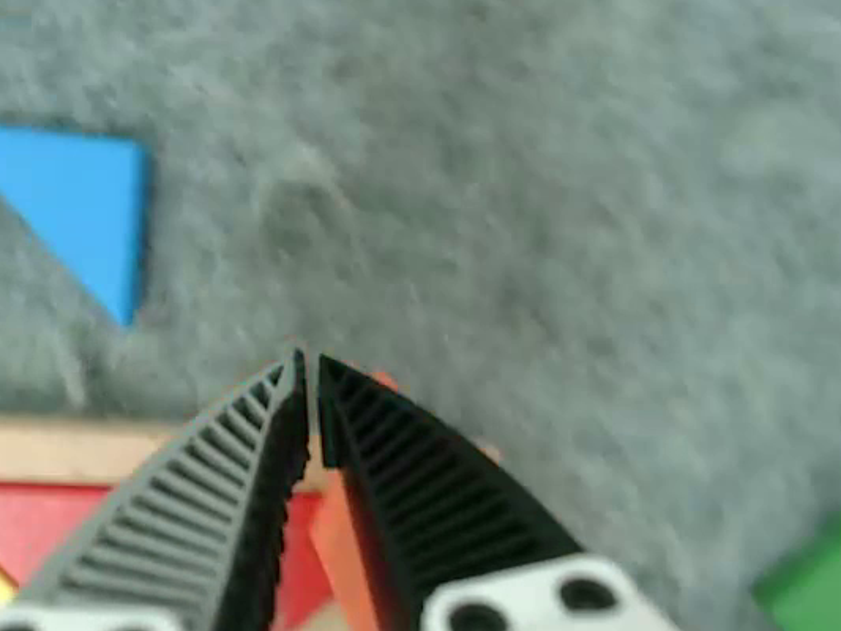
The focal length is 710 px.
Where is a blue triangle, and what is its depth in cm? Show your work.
Location: (71, 196)
Opposite edges: (32, 226), (129, 138)
Size in pixels = √((129 - 32)² + (226 - 138)²) = 131 px
Real size ≈ 2.4 cm
Depth = focal length · real size / size in pixels = 710 · 2.4 / 131 = 13.0 cm
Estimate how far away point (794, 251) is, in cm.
17.9
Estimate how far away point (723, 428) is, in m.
0.177
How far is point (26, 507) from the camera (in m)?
0.130
